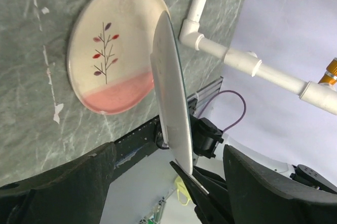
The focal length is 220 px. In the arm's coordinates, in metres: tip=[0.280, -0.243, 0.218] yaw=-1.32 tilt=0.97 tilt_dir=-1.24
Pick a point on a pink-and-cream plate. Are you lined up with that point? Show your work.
Pink-and-cream plate: at (111, 56)
Where the gripper would land, going straight down: (13, 58)
Gap right in the picture ≈ 0.117 m
Gap up in the picture ≈ -0.051 m
Picture right, in the arm's axes = (cos(yaw), sin(yaw)) = (cos(-1.32), sin(-1.32)) = (0.248, -0.969)
Picture up, in the arm's axes = (-sin(yaw), cos(yaw)) = (0.969, 0.248)
Move = gap right · picture right + gap up · picture up = 0.117 · (0.248, -0.969) + (-0.051) · (0.969, 0.248) = (-0.020, -0.126) m
Target = tip + move = (0.280, -0.243) + (-0.020, -0.126) = (0.260, -0.369) m
Distance to move = √((-0.020)² + (-0.126)²) = 0.128 m
Lined up (within 0.02 m)? 0.128 ≥ 0.02, so no
